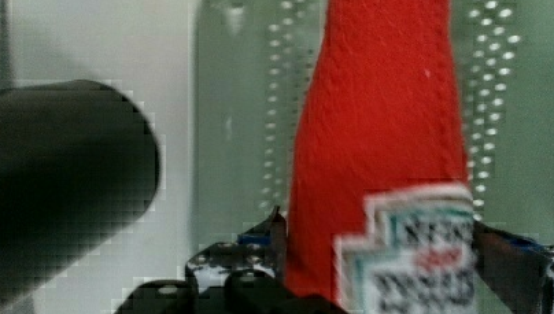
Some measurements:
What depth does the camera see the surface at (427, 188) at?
6.0 inches.

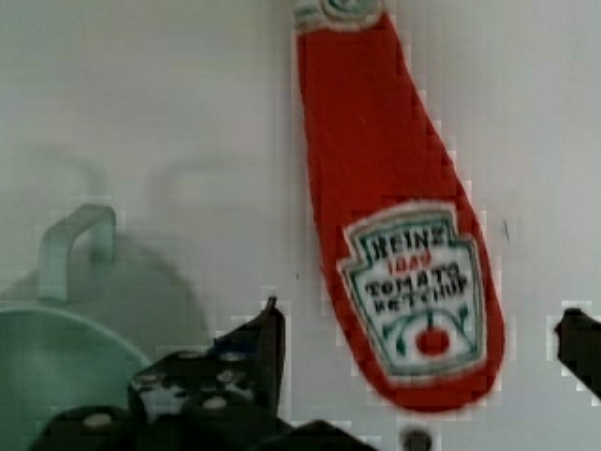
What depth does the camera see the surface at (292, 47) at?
10.8 inches.

